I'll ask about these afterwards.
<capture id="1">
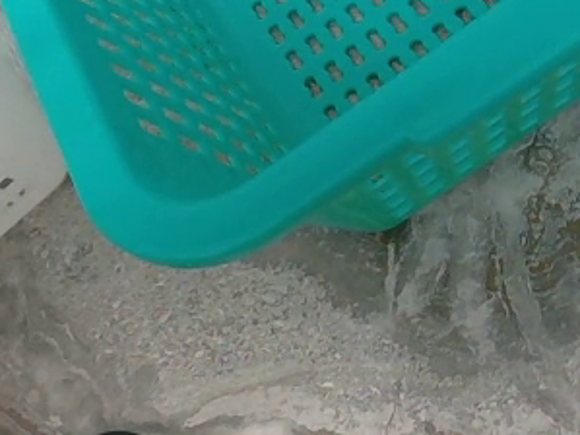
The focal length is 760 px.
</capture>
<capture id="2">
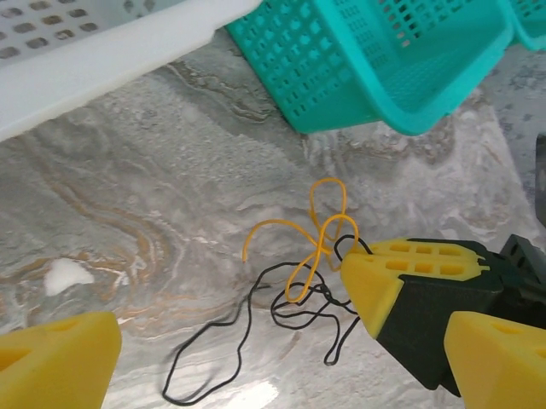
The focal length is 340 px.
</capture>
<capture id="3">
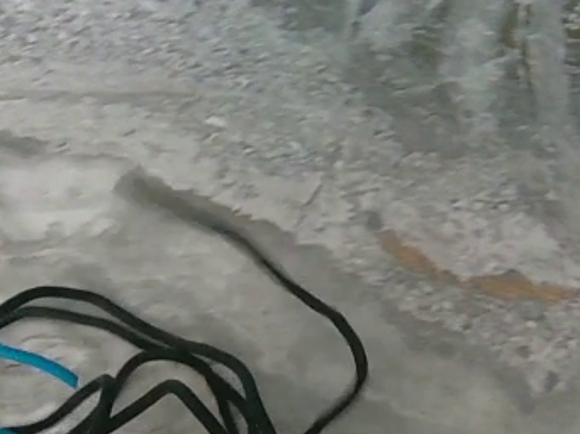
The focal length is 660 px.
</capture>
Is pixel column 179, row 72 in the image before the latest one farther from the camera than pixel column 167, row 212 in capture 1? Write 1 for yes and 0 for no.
1
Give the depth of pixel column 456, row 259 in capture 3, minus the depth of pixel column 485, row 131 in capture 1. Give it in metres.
-0.083
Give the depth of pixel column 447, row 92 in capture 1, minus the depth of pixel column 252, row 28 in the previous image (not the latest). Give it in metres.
-0.101
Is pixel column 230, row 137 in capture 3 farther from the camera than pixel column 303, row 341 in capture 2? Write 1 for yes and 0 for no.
0
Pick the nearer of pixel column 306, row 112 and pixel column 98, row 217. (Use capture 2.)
pixel column 98, row 217
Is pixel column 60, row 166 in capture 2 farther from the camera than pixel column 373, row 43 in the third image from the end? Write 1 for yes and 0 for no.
0
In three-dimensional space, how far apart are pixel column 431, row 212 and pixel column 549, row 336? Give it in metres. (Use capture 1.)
0.052
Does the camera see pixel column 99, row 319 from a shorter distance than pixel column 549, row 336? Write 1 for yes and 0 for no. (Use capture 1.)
0
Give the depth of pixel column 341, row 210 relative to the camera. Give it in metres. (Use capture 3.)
0.118
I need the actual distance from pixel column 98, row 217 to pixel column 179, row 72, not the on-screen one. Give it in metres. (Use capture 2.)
0.116
